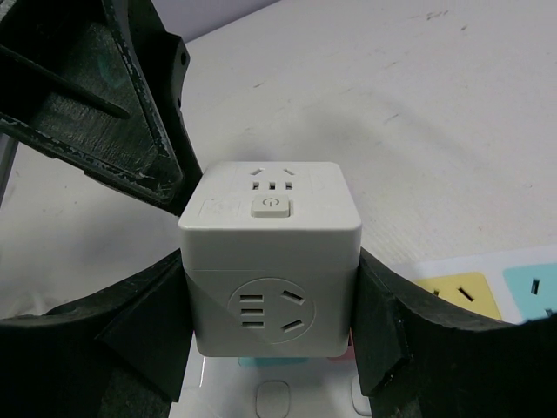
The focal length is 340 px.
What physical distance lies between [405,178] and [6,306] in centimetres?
31.4

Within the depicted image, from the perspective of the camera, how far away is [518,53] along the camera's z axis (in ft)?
0.94

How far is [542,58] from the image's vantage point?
0.28 meters

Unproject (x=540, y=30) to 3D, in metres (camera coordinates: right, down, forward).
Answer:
(0.225, -0.156, 0.299)

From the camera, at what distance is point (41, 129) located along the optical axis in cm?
12.2

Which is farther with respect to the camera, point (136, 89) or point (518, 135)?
point (518, 135)

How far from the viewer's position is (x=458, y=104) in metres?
0.27

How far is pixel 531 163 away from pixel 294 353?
0.652 feet

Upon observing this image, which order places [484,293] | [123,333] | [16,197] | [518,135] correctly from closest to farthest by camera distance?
1. [123,333]
2. [484,293]
3. [518,135]
4. [16,197]

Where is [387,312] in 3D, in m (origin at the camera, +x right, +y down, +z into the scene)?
(0.025, 0.026, 0.084)

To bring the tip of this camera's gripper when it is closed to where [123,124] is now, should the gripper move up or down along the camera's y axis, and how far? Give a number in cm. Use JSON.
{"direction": "up", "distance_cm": 4.9}

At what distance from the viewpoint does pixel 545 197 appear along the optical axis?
0.657ft

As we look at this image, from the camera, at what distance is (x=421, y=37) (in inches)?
13.51

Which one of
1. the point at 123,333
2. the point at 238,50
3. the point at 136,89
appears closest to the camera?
the point at 123,333

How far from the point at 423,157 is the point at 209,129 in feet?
0.67

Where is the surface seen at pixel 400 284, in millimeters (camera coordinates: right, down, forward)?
(32, 22, 96)

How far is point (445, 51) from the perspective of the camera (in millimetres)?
317

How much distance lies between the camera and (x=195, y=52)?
0.47 m

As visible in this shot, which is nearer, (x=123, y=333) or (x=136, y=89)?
(x=123, y=333)

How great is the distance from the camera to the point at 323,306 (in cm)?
11.3

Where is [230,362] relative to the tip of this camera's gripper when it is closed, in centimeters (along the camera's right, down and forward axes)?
(-2.5, 6.7, 3.8)

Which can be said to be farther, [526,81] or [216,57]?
[216,57]

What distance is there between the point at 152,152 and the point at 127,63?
0.04 metres

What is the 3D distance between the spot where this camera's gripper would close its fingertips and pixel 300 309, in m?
0.04

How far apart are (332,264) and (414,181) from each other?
15.1cm

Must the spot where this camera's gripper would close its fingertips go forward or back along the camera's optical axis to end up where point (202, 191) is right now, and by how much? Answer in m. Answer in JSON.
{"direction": "back", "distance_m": 0.025}

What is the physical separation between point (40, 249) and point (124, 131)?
23.8cm
